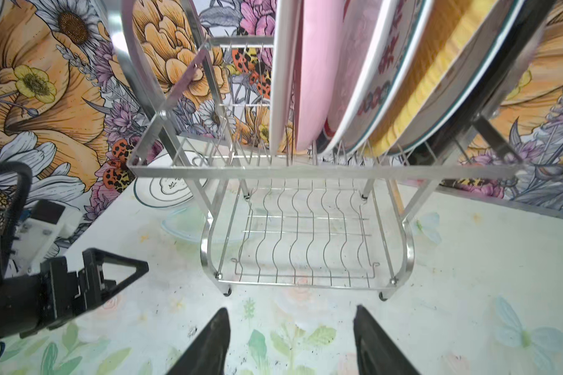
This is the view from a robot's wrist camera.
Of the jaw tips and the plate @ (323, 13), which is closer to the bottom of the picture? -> the jaw tips
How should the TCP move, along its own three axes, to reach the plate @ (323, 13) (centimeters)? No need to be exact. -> right by 2 centimeters, up by 12 centimeters and forward by 9 centimeters
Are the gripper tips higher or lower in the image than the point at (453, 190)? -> lower
